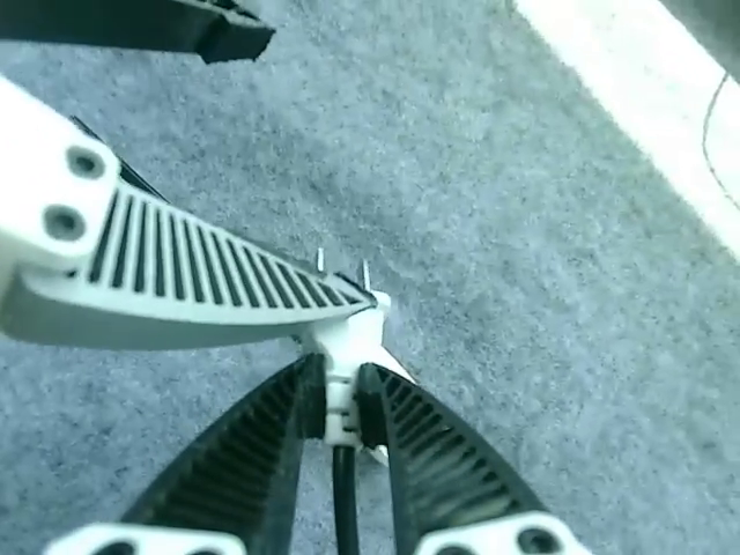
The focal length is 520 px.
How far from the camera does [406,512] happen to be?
83 millimetres

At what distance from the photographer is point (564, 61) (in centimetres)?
27.6

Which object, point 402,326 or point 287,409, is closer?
point 287,409

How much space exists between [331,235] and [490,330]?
81 mm

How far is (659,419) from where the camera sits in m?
0.230

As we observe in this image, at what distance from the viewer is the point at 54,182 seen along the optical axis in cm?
6.7

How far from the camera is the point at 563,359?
230 mm

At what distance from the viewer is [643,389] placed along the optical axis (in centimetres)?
23.3

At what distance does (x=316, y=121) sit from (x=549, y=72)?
4.98 inches

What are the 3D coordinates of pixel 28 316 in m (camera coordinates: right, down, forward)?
(-0.047, 0.005, 0.070)

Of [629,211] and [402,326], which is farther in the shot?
[629,211]

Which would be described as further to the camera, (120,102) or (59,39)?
(120,102)

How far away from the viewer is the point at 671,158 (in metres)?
0.271

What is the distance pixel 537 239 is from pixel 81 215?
0.208 m

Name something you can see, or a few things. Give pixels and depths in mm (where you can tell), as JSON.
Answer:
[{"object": "black cable", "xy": [341, 497]}, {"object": "white two-prong plug", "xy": [343, 337], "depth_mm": 129}]

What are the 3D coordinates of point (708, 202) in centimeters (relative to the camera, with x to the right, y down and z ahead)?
(16.6, -3.8, 26.7)

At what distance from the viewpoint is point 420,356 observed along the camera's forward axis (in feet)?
0.721

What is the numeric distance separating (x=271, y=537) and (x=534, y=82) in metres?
0.252
